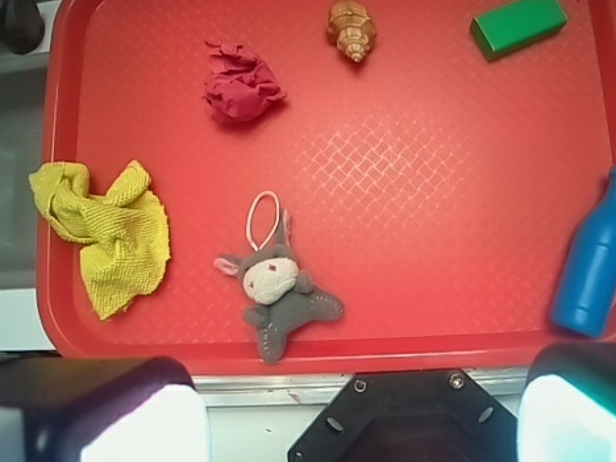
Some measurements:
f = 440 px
Input: What's the distance from my viewpoint to the crumpled dark red cloth?
1. 14.6 centimetres
2. 28.0 centimetres
Output: 2.
Input: Can you measure the yellow towel at pixel column 102, row 231 to the golden seashell toy at pixel column 352, row 23?
1. 32.4 centimetres
2. 49.3 centimetres
3. 21.3 centimetres
4. 74.8 centimetres
Output: 3.
Input: Not the length, the width: how wide is the crumpled dark red cloth?
1. 2.2 centimetres
2. 4.8 centimetres
3. 1.0 centimetres
4. 10.6 centimetres
Output: 2.
Input: How long is the green block from one end to the other?
1. 9.9 centimetres
2. 14.8 centimetres
3. 6.6 centimetres
Output: 3.
Input: Would you mind estimating how wide the green block is?
1. 9.1 centimetres
2. 5.4 centimetres
3. 3.2 centimetres
Output: 3.
Input: The crumpled dark red cloth at pixel column 240, row 83 to the blue toy bottle at pixel column 595, row 257, how far?
1. 37.5 centimetres
2. 24.8 centimetres
3. 16.4 centimetres
Output: 2.
